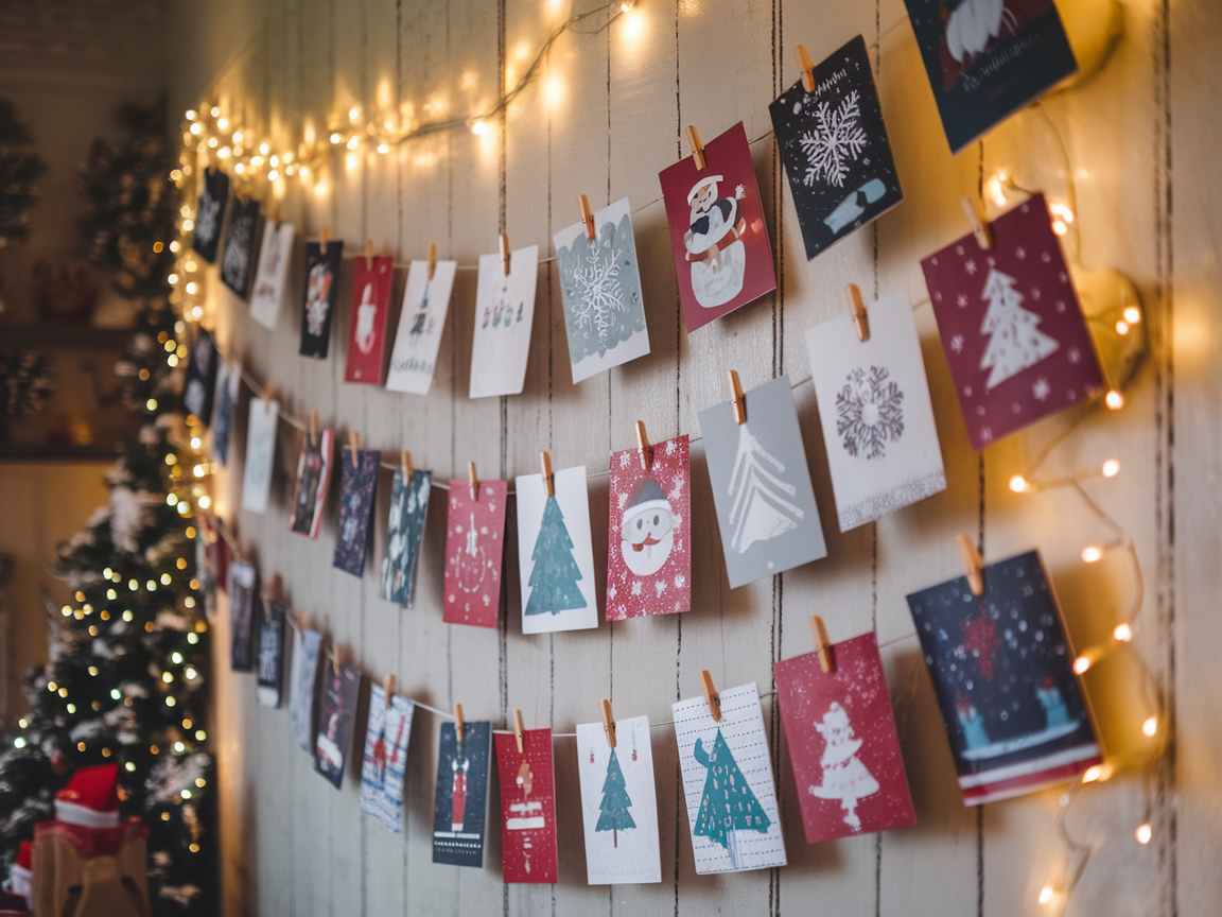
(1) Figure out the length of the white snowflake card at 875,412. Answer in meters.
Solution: 0.148
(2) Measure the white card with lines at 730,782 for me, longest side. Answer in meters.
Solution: 0.148
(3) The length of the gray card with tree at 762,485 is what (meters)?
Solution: 0.146
